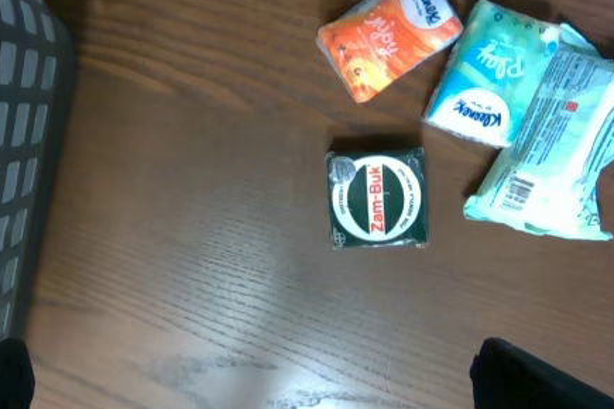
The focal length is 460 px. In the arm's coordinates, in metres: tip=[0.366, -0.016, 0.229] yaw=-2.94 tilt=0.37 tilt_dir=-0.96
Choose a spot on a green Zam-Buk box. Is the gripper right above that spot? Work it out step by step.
Green Zam-Buk box: pixel (377, 181)
Going straight down, the gripper lands at: (297, 211)
Offset right in the picture ≈ 0.052 m
Offset up in the picture ≈ 0.025 m
Picture right, in the arm's axes = (cos(yaw), sin(yaw)) = (cos(-2.94), sin(-2.94)) = (-0.980, -0.200)
Picture up, in the arm's axes = (-sin(yaw), cos(yaw)) = (0.200, -0.980)
Move = offset right × picture right + offset up × picture up = 0.052 × (-0.980, -0.200) + 0.025 × (0.200, -0.980) = (-0.046, -0.035) m
Goal = tip + move = (0.366, -0.016) + (-0.046, -0.035) = (0.320, -0.051) m
Length of the move = √((-0.046)² + (-0.035)²) = 0.058 m
Lined up (within 0.02 m)? 0.058 ≥ 0.02, so no
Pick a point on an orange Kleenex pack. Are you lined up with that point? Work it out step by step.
Orange Kleenex pack: pixel (400, 27)
Going straight down, the gripper lands at: (297, 211)
Offset right in the picture ≈ 0.060 m
Offset up in the picture ≈ 0.116 m
Picture right, in the arm's axes = (cos(yaw), sin(yaw)) = (cos(-2.94), sin(-2.94)) = (-0.980, -0.200)
Picture up, in the arm's axes = (-sin(yaw), cos(yaw)) = (0.200, -0.980)
Move = offset right × picture right + offset up × picture up = 0.060 × (-0.980, -0.200) + 0.116 × (0.200, -0.980) = (-0.036, -0.126) m
Goal = tip + move = (0.366, -0.016) + (-0.036, -0.126) = (0.330, -0.142) m
Length of the move = √((-0.036)² + (-0.126)²) = 0.131 m
Lined up (within 0.02 m)? 0.131 ≥ 0.02, so no
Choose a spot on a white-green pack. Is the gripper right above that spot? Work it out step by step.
White-green pack: pixel (600, 103)
Going straight down, the gripper lands at: (297, 211)
Offset right in the picture ≈ 0.169 m
Offset up in the picture ≈ 0.072 m
Picture right, in the arm's axes = (cos(yaw), sin(yaw)) = (cos(-2.94), sin(-2.94)) = (-0.980, -0.200)
Picture up, in the arm's axes = (-sin(yaw), cos(yaw)) = (0.200, -0.980)
Move = offset right × picture right + offset up × picture up = 0.169 × (-0.980, -0.200) + 0.072 × (0.200, -0.980) = (-0.151, -0.104) m
Goal = tip + move = (0.366, -0.016) + (-0.151, -0.104) = (0.215, -0.120) m
Length of the move = √((-0.151)² + (-0.104)²) = 0.183 m
Lined up (within 0.02 m)? 0.183 ≥ 0.02, so no
